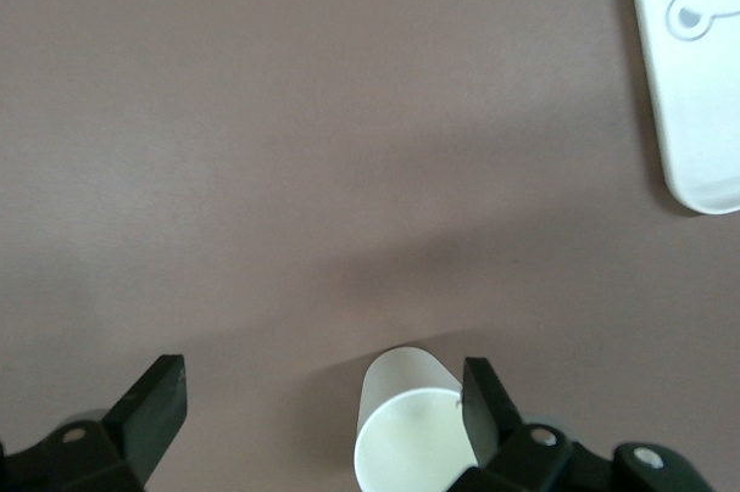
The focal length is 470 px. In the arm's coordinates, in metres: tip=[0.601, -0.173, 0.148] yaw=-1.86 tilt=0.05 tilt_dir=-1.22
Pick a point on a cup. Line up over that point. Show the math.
Cup: pixel (424, 430)
Spot straight below the gripper: (329, 285)
Error right in the picture ~ 0.063 m
Error up in the picture ~ -0.101 m
Picture right, in the arm's axes = (cos(yaw), sin(yaw)) = (cos(-1.86), sin(-1.86)) = (-0.285, -0.958)
Picture up, in the arm's axes = (-sin(yaw), cos(yaw)) = (0.958, -0.285)
Move = error right * picture right + error up * picture up = 0.063 * (-0.285, -0.958) + (-0.101) * (0.958, -0.285) = (-0.115, -0.032) m
Target = tip + move = (0.601, -0.173) + (-0.115, -0.032) = (0.486, -0.205) m
Length of the move = sqrt((-0.115)**2 + (-0.032)**2) = 0.119 m
Lined up before moving (within 0.02 m)? 0.119 >= 0.02, so no
